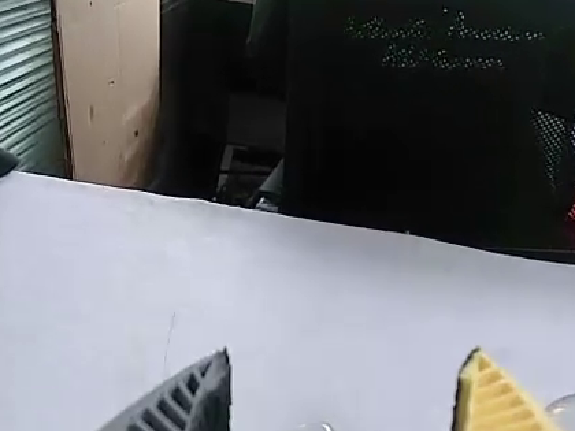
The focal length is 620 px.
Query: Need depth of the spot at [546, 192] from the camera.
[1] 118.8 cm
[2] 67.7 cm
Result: 2
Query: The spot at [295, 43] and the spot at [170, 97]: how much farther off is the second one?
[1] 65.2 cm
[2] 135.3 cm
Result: 2
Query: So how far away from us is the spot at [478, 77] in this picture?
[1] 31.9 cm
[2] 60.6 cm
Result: 2
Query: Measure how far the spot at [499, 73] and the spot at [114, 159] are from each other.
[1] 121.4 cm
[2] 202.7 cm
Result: 1
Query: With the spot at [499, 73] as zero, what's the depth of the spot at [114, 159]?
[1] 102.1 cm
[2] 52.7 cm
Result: 1
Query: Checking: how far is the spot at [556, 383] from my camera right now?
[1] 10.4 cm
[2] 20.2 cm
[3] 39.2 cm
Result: 3
